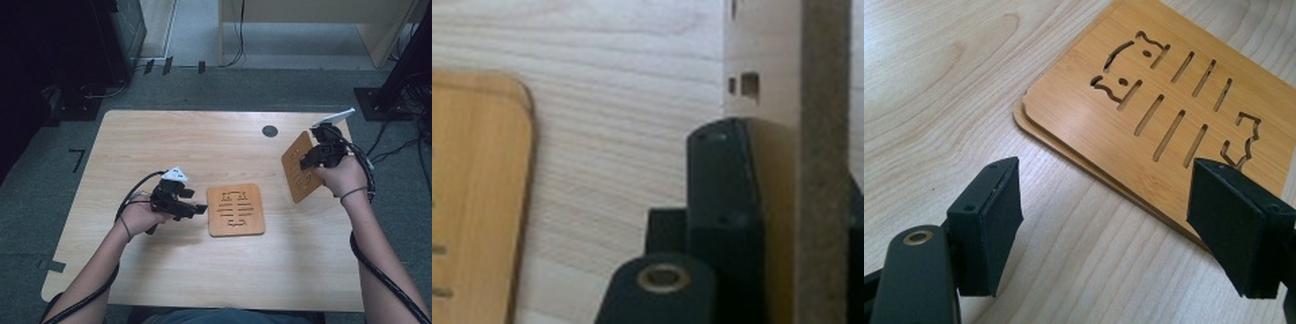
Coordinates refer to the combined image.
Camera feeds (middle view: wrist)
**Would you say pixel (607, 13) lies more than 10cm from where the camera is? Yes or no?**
yes

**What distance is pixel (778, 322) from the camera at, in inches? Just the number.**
2.7

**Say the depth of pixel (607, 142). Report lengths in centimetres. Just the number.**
23.1

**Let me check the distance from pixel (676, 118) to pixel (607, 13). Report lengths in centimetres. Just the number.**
4.6

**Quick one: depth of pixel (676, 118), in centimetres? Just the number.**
22.3

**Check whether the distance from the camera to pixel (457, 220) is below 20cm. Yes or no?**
no

